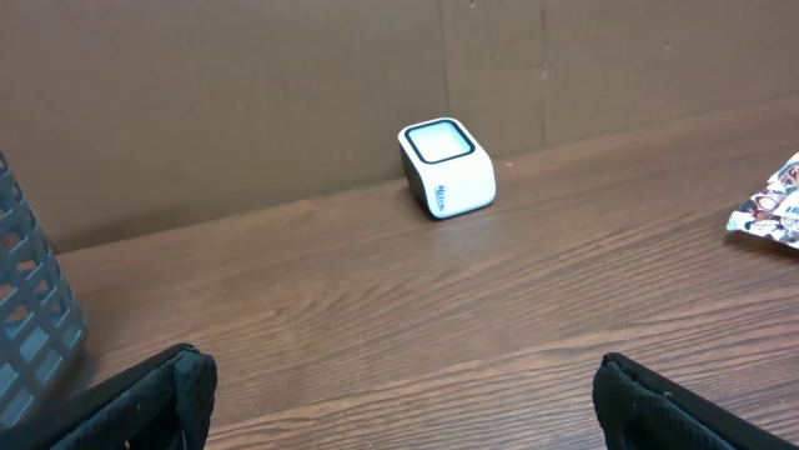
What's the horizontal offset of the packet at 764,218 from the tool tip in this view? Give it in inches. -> 12.5 right
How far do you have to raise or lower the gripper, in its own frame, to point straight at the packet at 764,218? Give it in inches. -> 3.0 down
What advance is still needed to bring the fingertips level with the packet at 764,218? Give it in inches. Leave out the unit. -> 9.7
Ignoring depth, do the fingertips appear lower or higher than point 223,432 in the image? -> higher
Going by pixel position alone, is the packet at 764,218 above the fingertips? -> yes
